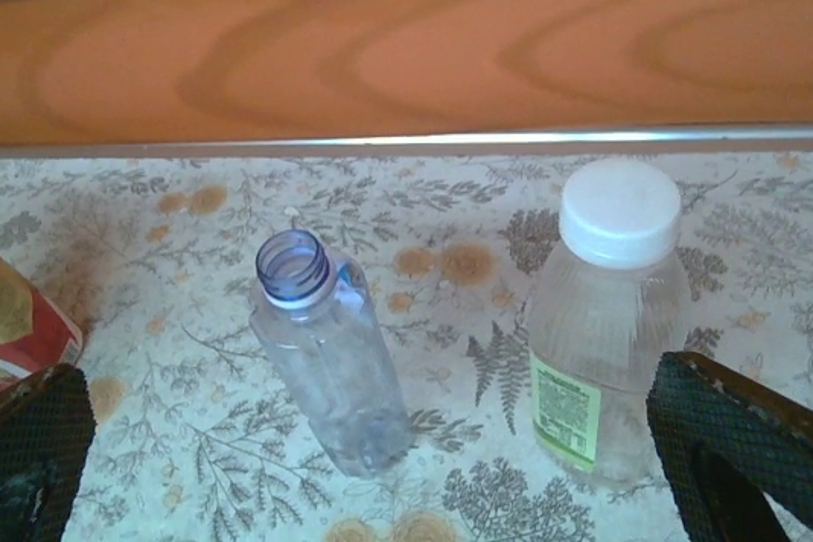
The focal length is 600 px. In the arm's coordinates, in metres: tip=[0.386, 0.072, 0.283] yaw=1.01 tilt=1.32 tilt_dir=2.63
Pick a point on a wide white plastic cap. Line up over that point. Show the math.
Wide white plastic cap: at (620, 204)
Going straight down, the gripper lands: below the picture
Error right in the picture ≈ 0.074 m
Error up in the picture ≈ 0.097 m
Picture right, in the arm's axes = (cos(yaw), sin(yaw)) = (cos(1.01), sin(1.01)) = (0.532, 0.847)
Picture up, in the arm's axes = (-sin(yaw), cos(yaw)) = (-0.847, 0.532)
Move = error right × picture right + error up × picture up = 0.074 × (0.532, 0.847) + 0.097 × (-0.847, 0.532) = (-0.043, 0.114) m
Target = tip + move = (0.386, 0.072) + (-0.043, 0.114) = (0.343, 0.186) m
Distance to move = √((-0.043)² + 0.114²) = 0.122 m
Lined up already (within 0.02 m)? 0.122 ≥ 0.02, so no
